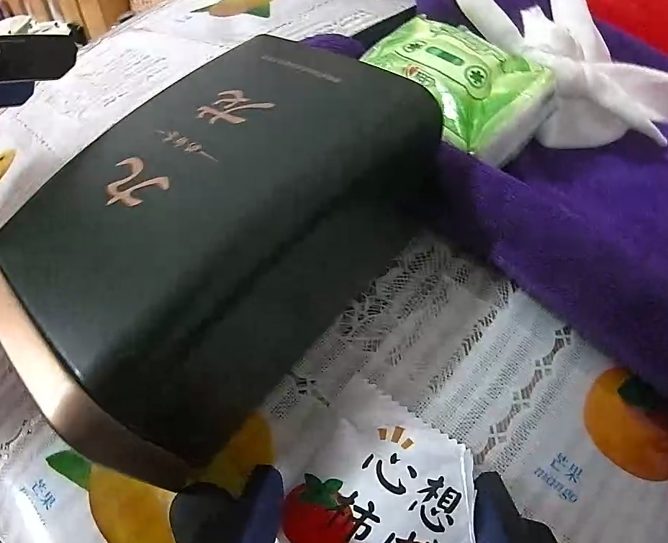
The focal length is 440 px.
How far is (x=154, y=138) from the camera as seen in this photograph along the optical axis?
0.107m

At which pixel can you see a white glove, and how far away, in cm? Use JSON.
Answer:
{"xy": [576, 72], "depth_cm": 15.5}

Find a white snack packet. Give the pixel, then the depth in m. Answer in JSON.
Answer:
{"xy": [381, 541], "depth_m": 0.104}

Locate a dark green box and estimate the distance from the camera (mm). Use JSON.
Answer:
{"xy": [209, 217], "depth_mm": 89}

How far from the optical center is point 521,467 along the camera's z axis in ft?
0.370

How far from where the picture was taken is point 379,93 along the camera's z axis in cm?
11.1

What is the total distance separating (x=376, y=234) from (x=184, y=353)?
0.208 feet

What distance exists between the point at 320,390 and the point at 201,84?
3.93 inches

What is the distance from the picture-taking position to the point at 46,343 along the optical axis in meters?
0.076

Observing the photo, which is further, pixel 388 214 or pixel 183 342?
pixel 388 214

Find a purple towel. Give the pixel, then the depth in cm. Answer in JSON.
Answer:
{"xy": [597, 237], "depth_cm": 11.3}

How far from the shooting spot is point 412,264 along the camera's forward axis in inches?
6.06

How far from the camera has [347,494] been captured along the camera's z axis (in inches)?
4.42

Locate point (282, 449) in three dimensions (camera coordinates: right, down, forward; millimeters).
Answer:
(-16, 51, 121)

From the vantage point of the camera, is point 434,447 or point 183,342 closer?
point 183,342

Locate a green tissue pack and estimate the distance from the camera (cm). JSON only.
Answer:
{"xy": [468, 85], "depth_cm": 14.6}

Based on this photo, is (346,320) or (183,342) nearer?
(183,342)

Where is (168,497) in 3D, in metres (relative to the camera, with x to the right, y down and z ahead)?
(-0.052, 0.065, 0.114)

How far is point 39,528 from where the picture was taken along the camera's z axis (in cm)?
10.7

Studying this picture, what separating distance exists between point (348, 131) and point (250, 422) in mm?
87

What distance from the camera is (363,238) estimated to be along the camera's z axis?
0.119 m

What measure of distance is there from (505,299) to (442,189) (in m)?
0.044
